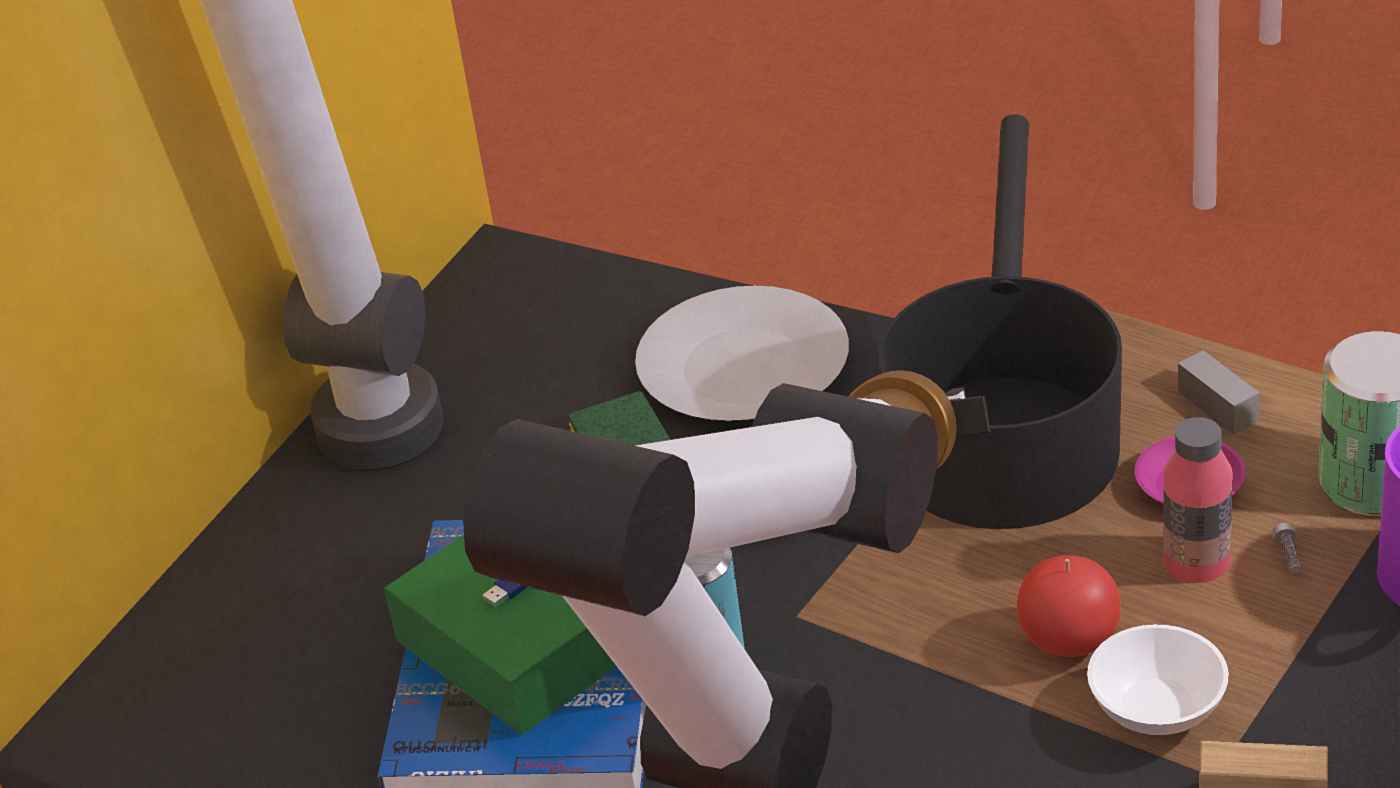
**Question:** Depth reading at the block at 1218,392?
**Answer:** 1.97 meters.

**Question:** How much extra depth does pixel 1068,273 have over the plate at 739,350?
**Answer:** 1.20 meters.

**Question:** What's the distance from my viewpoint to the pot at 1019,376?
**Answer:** 2.04 meters.

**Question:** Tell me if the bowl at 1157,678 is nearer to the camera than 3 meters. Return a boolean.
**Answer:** True

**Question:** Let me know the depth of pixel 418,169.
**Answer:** 2.17 meters.

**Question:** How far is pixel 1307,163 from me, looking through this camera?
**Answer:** 3.43 meters.

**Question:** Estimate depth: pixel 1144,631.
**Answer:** 1.79 meters.

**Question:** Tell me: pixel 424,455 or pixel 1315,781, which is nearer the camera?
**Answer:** Pixel 1315,781.

